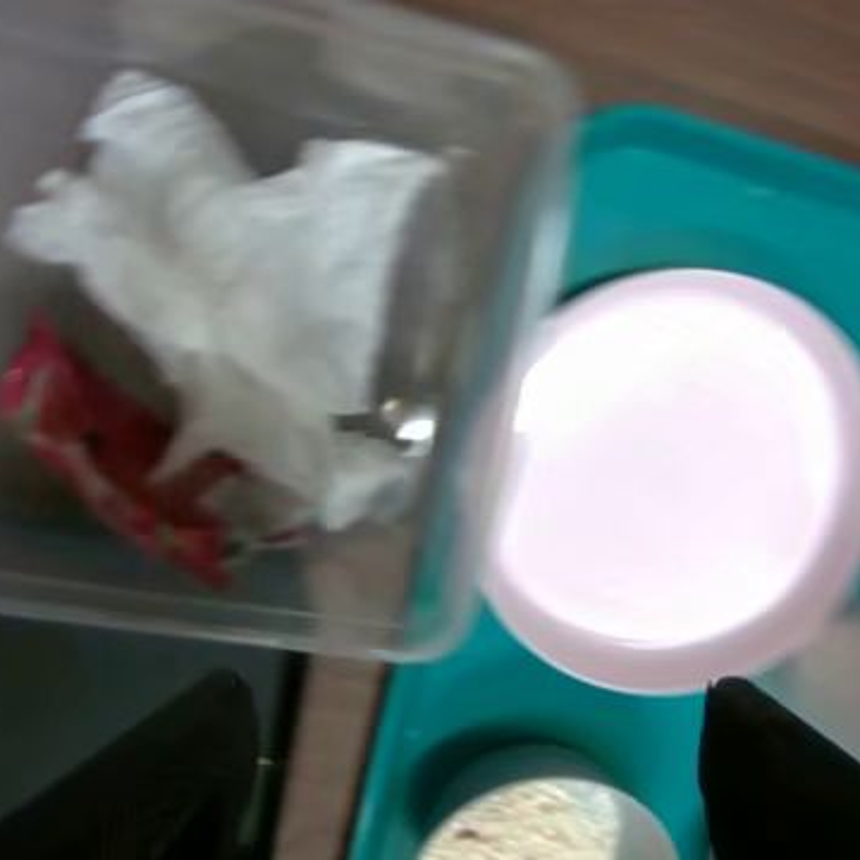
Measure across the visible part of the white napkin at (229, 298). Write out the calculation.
Actual size: about 13.3 cm
Edge pixels: (11, 235), (380, 342)
Size in the image = sqrt((380 - 11)^2 + (342 - 235)^2) = 384 px
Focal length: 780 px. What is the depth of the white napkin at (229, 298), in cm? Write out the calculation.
Depth = focal length * actual size / size in the image = 780 * 13.3 / 384 = 27.0 cm
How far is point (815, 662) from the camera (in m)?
0.338
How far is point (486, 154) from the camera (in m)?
0.304
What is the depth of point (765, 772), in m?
0.075
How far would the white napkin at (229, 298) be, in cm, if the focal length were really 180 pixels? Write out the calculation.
Depth = focal length * actual size / size in the image = 180 * 13.3 / 384 = 6.2 cm
